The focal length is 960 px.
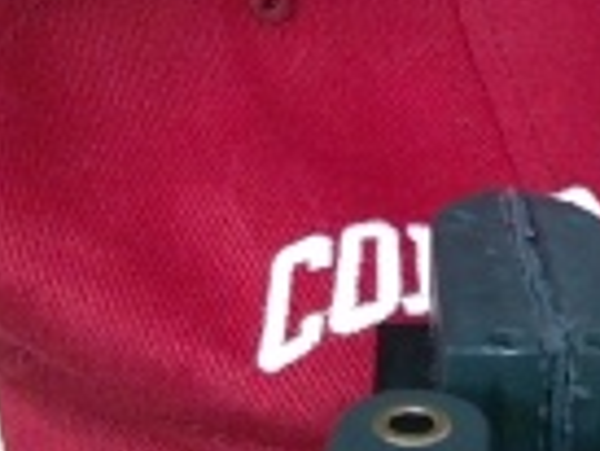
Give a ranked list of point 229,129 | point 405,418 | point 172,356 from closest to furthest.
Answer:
point 405,418, point 172,356, point 229,129

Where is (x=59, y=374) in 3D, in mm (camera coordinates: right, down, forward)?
(-34, 21, 142)

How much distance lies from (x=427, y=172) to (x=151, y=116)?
0.04 m

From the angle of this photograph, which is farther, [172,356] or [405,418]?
[172,356]

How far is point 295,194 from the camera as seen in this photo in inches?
5.52

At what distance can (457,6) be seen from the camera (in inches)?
6.35

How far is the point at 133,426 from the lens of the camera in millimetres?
137

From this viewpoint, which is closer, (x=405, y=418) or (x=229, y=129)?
(x=405, y=418)

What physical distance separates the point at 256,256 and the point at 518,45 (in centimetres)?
5.6

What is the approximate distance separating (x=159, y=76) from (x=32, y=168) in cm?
2.4

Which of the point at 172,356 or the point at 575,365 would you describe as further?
the point at 172,356

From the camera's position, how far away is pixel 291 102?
0.497 feet

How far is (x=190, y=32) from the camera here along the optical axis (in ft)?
0.49

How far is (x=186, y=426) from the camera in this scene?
12.7 cm

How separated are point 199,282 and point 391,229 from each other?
0.089ft

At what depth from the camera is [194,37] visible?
0.15 meters

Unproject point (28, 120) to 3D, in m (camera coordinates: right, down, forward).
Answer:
(-0.036, -0.014, 0.133)

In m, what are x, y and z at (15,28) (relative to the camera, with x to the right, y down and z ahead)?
(-0.039, -0.027, 0.137)

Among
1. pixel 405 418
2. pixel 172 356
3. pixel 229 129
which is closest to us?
pixel 405 418

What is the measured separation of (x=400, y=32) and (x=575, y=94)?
38 mm

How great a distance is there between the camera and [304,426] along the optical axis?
115 mm

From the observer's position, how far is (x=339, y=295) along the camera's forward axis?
126 millimetres
